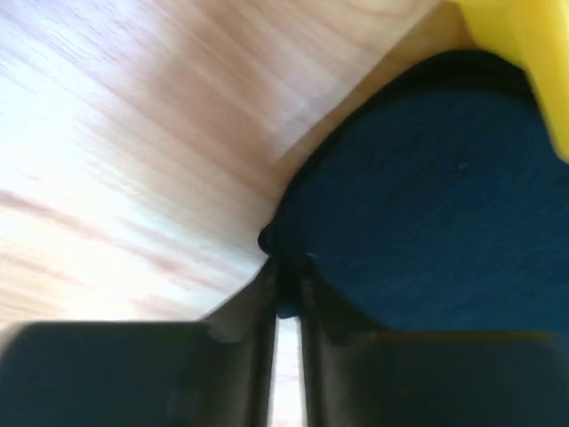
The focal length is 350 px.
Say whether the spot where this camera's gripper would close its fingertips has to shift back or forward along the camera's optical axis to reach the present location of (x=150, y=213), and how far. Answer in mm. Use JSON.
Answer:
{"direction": "back", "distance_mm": 27}

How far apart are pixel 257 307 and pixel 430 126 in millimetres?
84

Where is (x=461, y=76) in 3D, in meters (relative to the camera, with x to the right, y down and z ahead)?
(0.055, -0.045, 0.111)

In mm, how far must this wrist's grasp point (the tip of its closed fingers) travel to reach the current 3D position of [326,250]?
18

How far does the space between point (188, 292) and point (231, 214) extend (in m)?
0.045

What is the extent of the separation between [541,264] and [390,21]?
0.490 ft

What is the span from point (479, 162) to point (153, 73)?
117 millimetres

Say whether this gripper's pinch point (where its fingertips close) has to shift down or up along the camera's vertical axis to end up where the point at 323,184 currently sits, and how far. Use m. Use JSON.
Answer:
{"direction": "up", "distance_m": 0.032}

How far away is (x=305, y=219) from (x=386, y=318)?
0.289 feet

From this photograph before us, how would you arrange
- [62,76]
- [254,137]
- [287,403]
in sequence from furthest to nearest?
[287,403], [254,137], [62,76]

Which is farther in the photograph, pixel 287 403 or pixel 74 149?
pixel 287 403

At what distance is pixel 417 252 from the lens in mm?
158

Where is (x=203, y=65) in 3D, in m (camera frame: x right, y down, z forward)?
(-0.024, -0.042, 0.097)

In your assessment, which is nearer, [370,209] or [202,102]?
[202,102]

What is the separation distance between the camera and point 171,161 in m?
0.112

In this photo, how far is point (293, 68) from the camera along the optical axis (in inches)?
4.05

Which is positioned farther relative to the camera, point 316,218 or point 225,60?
point 316,218

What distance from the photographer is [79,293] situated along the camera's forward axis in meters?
0.137

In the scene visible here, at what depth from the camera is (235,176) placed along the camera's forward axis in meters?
0.121

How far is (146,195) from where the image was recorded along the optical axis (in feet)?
0.385

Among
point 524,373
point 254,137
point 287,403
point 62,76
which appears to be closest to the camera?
point 524,373

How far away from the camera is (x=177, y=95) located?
3.93 inches

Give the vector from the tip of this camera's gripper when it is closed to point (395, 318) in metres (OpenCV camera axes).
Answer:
(0.058, 0.035, 0.039)

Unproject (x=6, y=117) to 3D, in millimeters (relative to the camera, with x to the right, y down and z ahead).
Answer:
(-77, -27, 93)

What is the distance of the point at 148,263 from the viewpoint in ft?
0.446

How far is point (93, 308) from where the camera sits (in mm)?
144

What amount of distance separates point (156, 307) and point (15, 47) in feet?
0.349
